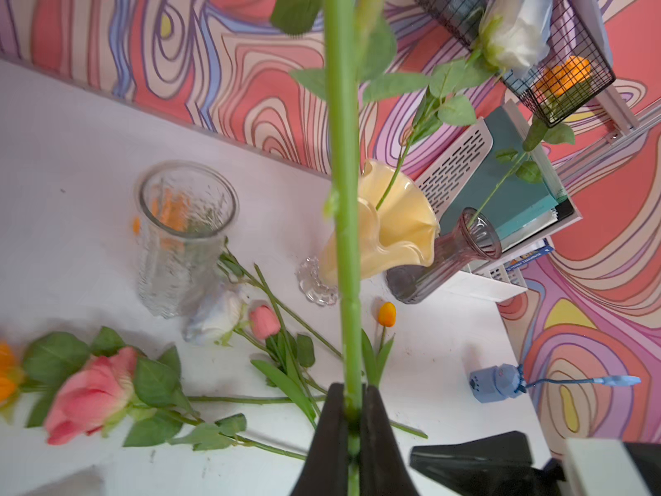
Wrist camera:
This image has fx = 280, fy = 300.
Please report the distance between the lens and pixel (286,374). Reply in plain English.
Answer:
The camera sees pixel (286,374) at a depth of 16 inches.
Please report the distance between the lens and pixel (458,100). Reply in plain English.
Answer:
The camera sees pixel (458,100) at a depth of 12 inches.
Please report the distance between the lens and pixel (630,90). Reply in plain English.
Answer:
The camera sees pixel (630,90) at a depth of 22 inches.
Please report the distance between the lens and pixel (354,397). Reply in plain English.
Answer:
The camera sees pixel (354,397) at a depth of 3 inches.
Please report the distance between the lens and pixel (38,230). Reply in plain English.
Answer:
The camera sees pixel (38,230) at a depth of 14 inches.
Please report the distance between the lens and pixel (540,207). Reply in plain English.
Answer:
The camera sees pixel (540,207) at a depth of 17 inches.
